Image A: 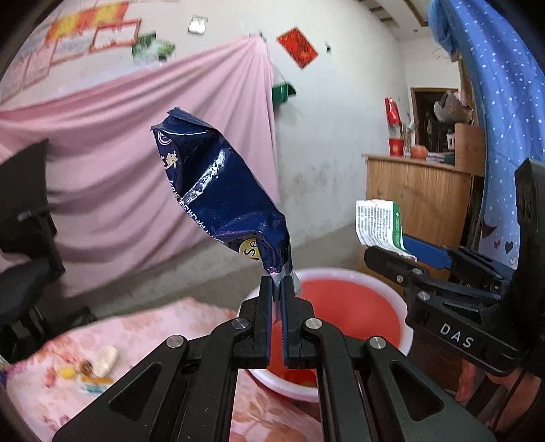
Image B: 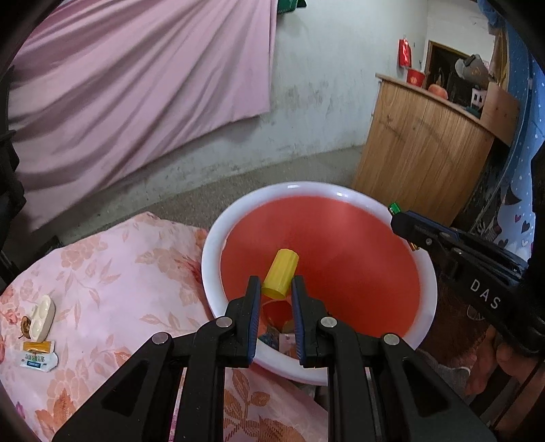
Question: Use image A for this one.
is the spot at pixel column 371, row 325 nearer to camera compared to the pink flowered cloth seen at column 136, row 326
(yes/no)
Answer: No.

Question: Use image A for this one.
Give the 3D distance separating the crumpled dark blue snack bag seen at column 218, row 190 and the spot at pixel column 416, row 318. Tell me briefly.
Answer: Roughly 4.3 inches in a straight line.

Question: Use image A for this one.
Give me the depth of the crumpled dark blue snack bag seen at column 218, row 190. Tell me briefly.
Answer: It's about 3.8 inches away.

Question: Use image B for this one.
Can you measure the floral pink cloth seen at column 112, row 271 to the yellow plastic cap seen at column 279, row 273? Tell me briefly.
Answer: Roughly 6.6 inches.

